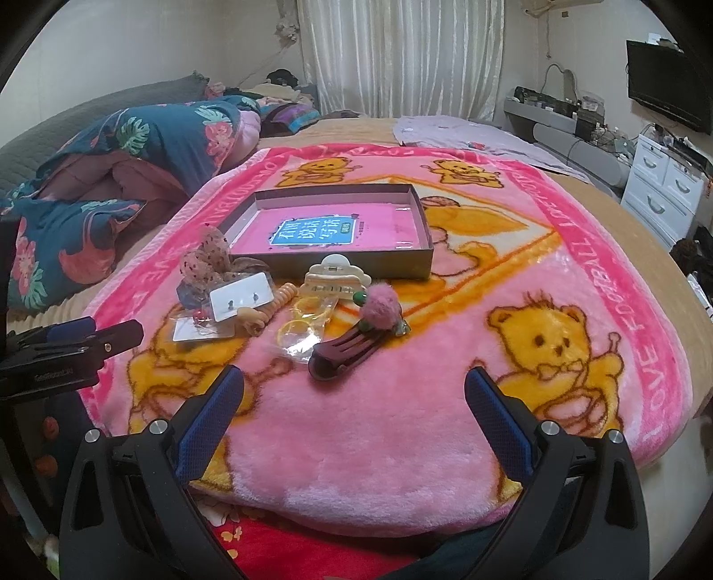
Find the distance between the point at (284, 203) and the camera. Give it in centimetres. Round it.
approx. 49 centimetres
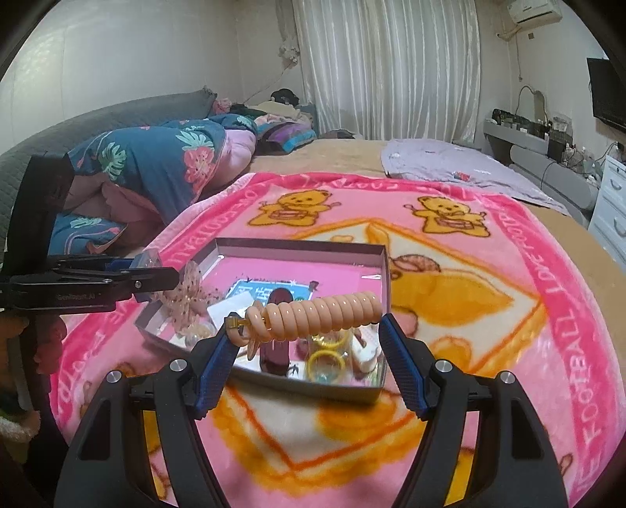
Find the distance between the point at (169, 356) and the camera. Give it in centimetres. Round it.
approx. 25 centimetres
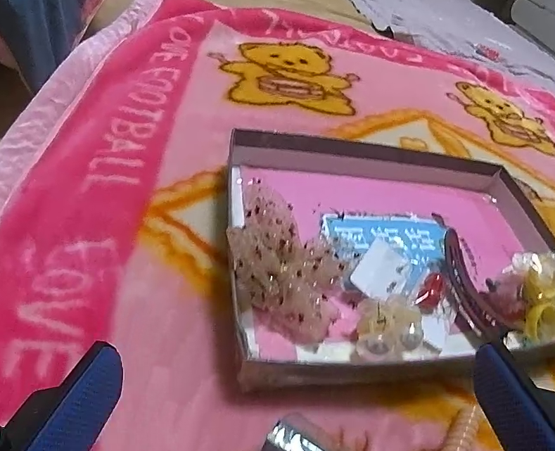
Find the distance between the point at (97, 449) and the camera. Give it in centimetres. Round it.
approx. 20 centimetres
